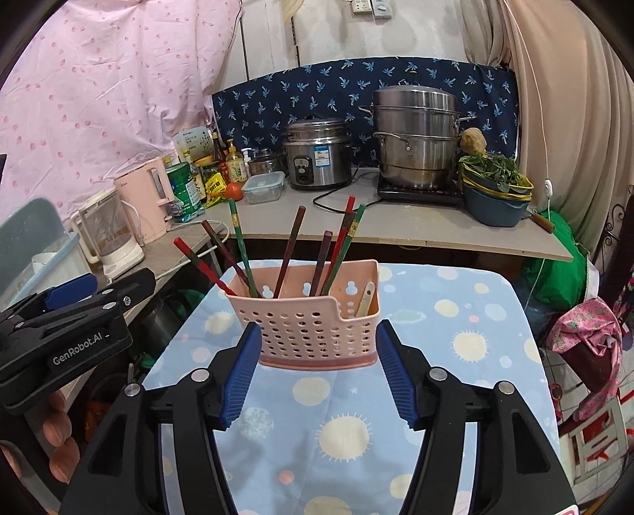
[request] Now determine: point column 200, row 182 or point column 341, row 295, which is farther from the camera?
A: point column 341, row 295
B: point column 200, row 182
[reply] B
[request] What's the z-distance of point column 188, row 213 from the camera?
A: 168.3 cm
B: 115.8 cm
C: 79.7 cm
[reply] C
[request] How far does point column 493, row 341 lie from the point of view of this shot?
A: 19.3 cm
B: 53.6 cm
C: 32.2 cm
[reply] C
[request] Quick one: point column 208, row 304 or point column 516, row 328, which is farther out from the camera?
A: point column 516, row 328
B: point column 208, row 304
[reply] B
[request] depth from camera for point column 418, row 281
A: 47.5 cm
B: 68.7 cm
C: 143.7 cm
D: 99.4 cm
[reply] A
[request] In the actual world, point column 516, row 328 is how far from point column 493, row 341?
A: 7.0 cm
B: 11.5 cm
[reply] A
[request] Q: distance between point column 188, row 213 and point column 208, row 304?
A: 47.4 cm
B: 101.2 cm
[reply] A
